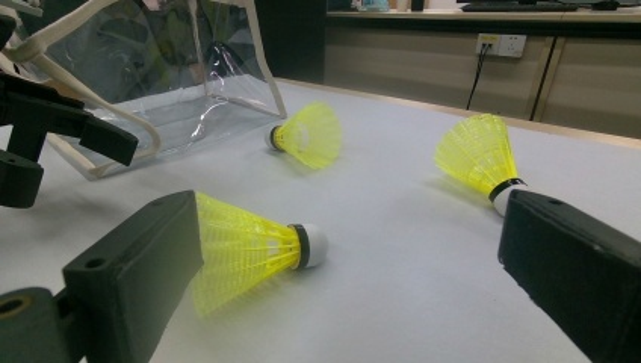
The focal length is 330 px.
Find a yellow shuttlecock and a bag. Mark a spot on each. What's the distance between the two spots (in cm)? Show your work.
Yellow shuttlecock: at (472, 156), depth ≈ 25.9 cm
Bag: at (156, 59), depth ≈ 35.3 cm
Difference across the image ≈ 31.8 cm
Depth difference = 35.3 - 25.9 = 9.4 cm
Total distance = √(difference across the image² + depth difference²) = √(31.8² + 9.4²) = 33.2 cm
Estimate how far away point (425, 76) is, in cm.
152.3
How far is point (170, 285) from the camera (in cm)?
6.9
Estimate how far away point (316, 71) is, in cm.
134.8
